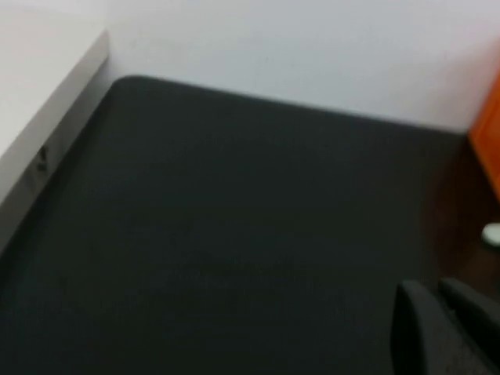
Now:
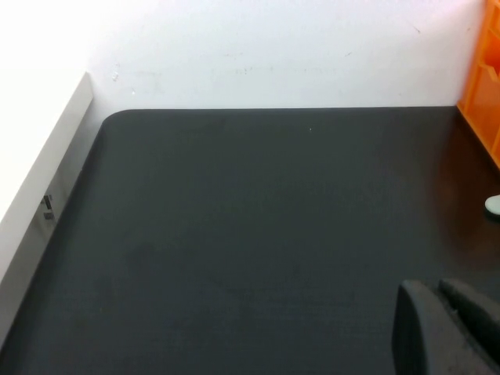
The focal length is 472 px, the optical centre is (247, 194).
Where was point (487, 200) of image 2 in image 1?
[485, 226]
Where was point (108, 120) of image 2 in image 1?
[119, 81]
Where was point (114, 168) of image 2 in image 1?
[118, 130]
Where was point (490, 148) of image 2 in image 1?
[495, 178]
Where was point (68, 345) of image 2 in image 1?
[46, 298]
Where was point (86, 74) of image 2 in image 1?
[105, 31]
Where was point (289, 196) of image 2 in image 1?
[292, 190]
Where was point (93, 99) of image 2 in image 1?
[108, 57]
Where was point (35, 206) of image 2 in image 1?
[34, 152]
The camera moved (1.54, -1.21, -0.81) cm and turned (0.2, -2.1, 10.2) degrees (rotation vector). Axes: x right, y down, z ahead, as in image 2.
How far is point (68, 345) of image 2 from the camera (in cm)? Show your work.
Same point in image 1: (46, 298)
Lens distortion: small
Corrected for the turn = (46, 298) rotated by (-0.2, 2.1, -10.2) degrees = (87, 330)
Parallax in x = 87 - 68 = 19 px
Pixels from centre = 87 - 247 = -160 px
Depth = (focal length × move right - pixels from centre × move ahead) / parallax = (472 × 1.54 - (-160) × (-0.81)) / 19 = (726.88 - 129.6) / 19 = 597.28 / 19 = 31.4 cm
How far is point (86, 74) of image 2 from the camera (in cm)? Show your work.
Same point in image 1: (105, 31)
Lens distortion: small
Corrected for the turn = (105, 31) rotated by (-0.2, 2.1, -10.2) degrees = (98, 61)
Parallax in y = 61 - 74 = -13 px
Pixels from centre = 61 - 194 = -133 px
Depth = (focal length × move down - pixels from centre × move ahead) / parallax = (472 × (-1.21) - (-133) × (-0.81)) / (-13) = (-571.12 - 107.73) / (-13) = -678.85 / (-13) = 52.2 cm
